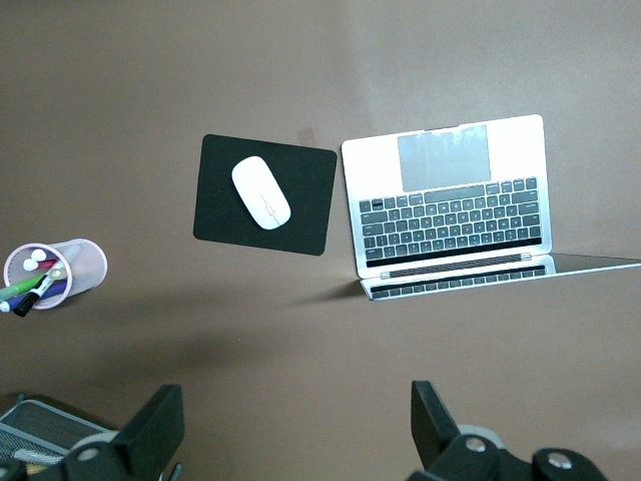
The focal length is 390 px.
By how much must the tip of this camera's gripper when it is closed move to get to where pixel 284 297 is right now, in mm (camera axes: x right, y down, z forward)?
(-51, 20, 449)

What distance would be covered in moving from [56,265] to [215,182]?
0.805ft

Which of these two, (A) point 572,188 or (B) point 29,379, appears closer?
(A) point 572,188

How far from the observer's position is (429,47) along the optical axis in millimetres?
570

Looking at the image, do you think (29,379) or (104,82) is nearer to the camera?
(104,82)

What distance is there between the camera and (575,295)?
0.606 m

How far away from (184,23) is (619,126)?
0.668 metres

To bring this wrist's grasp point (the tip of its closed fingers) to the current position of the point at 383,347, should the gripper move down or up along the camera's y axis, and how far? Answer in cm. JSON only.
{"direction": "down", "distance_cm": 10.1}

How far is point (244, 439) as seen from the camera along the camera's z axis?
639 millimetres

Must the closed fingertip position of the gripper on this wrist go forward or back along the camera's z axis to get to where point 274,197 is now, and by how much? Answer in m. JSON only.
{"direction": "forward", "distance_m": 0.413}

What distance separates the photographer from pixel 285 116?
0.583 meters

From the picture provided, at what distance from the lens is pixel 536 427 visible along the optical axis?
24.80 inches

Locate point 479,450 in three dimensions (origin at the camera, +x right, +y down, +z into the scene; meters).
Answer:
(0.041, 0.054, 0.101)

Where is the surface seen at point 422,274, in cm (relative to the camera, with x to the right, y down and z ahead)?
(15.1, 4.5, 59.4)

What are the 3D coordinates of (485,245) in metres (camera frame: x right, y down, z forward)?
(0.248, 0.000, 0.594)

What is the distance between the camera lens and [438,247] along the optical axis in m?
0.596

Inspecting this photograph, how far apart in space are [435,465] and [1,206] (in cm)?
74.4

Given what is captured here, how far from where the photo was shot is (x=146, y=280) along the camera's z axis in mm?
613

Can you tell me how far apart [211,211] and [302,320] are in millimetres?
221

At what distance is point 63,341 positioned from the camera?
0.625 metres

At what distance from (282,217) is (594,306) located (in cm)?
50.8

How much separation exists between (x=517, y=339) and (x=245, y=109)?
555mm

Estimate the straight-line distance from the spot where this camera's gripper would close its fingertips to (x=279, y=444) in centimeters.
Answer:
54.9

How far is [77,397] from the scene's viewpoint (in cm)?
63.4
